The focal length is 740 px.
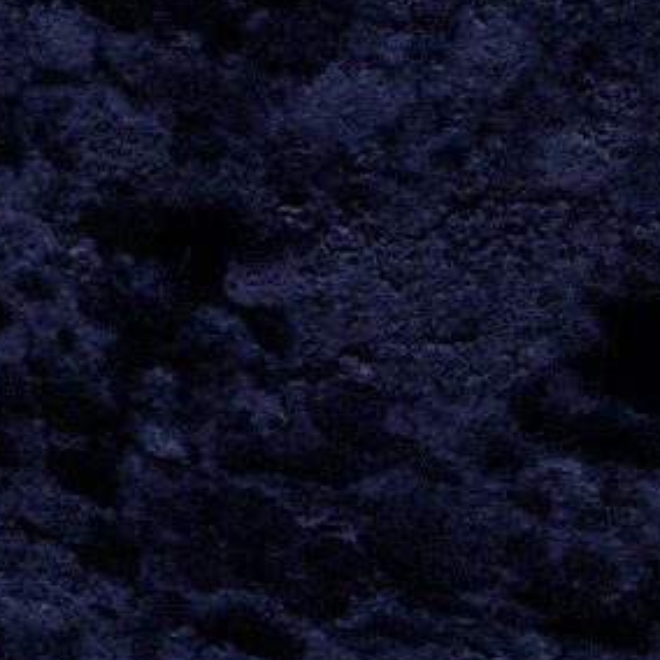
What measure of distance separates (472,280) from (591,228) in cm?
23

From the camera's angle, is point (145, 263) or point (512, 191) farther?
point (145, 263)

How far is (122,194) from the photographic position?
1.65 meters

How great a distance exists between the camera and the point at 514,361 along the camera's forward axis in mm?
1524

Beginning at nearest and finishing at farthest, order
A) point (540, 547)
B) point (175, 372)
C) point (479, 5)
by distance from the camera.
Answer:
point (479, 5) → point (540, 547) → point (175, 372)

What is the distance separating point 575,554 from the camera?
1.55m

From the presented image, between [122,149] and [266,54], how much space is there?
0.36 meters

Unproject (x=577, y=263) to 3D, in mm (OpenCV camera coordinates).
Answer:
(458, -113, 1481)

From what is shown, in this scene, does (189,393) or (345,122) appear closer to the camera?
(345,122)

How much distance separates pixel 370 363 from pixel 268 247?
0.33 meters

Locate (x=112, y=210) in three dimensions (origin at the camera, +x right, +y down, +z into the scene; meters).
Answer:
(-0.49, -0.26, 1.65)

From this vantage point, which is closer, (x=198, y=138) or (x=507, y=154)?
(x=507, y=154)

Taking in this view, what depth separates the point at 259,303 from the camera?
1613 millimetres

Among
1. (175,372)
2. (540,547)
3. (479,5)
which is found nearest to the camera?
(479,5)

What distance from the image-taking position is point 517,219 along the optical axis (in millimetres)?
1492

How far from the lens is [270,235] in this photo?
62.6 inches

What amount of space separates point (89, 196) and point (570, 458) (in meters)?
1.17

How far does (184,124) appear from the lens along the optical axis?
5.24 feet

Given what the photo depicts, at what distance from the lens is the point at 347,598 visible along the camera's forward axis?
166 cm

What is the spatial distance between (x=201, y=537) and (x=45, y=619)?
1.76 ft

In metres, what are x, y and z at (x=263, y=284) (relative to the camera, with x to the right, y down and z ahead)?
(-0.15, -0.09, 1.61)

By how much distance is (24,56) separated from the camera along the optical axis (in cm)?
165

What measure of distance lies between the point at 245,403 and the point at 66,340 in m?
0.46
